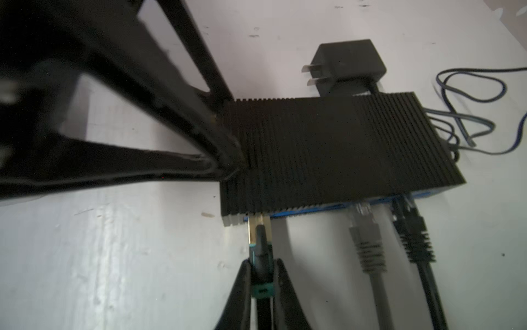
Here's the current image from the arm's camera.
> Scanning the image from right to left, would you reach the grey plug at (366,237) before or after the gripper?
before
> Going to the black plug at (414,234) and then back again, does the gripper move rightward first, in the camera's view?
yes
